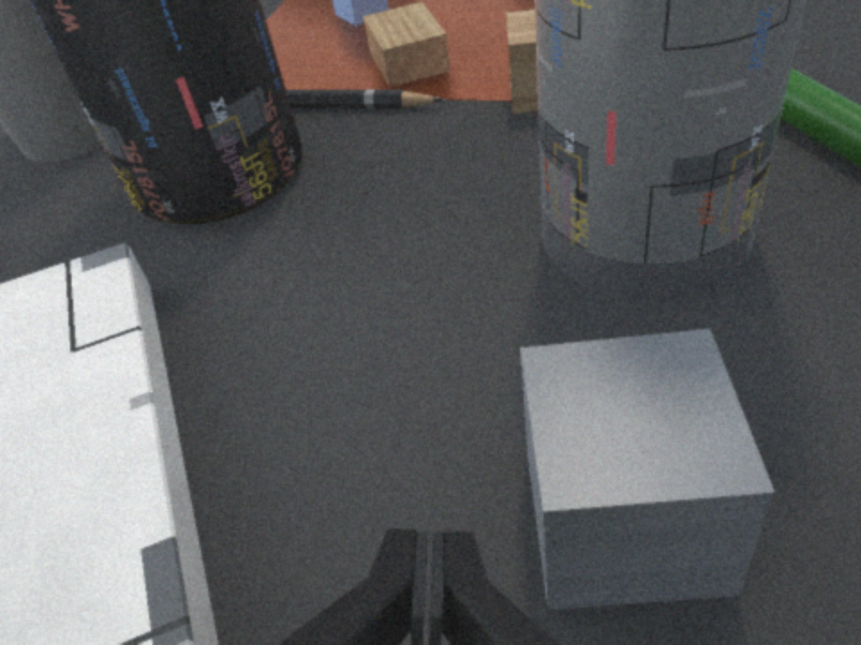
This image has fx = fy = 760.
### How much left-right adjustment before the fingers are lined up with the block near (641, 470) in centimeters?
4.1 cm right

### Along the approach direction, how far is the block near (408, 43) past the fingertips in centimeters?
22.5 cm

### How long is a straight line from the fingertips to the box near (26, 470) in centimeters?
11.2 cm

